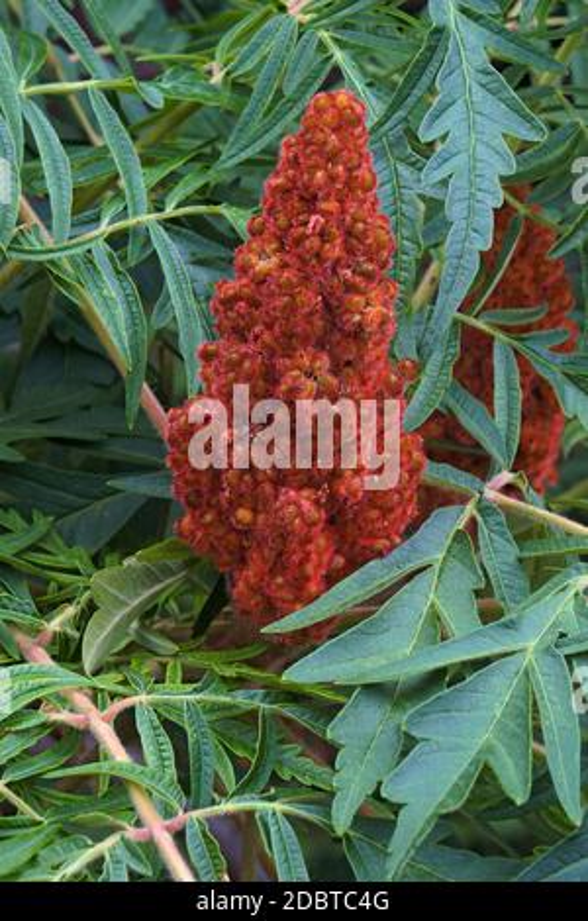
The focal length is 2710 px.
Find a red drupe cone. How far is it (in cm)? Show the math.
Position in the image: (294, 357)
Edge pixels: (271, 620), (334, 95)
Size in the image = sqrt((334 - 271)^2 + (620 - 95)^2) = 529 px
True size: about 17.0 cm
Distance = focal length * true size / size in the image = 2710 * 17.0 / 529 = 87.1 cm
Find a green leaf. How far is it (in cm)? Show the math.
Position in the image: (461, 751)
Edge pixels: (389, 874), (524, 657)
Size in the image = sqrt((524 - 389)^2 + (874 - 657)^2) = 256 px
True size: about 7.3 cm
Distance = focal length * true size / size in the image = 2710 * 7.3 / 256 = 77.3 cm
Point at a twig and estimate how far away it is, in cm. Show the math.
Position in the image: (122, 757)
Edge pixels: (18, 631), (193, 880)
Size in the image = sqrt((193 - 18)^2 + (880 - 631)^2) = 304 px
True size: about 9.0 cm
Distance = focal length * true size / size in the image = 2710 * 9.0 / 304 = 80.2 cm
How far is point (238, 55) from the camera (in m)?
0.944
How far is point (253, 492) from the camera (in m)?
0.879
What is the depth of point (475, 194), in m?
0.848
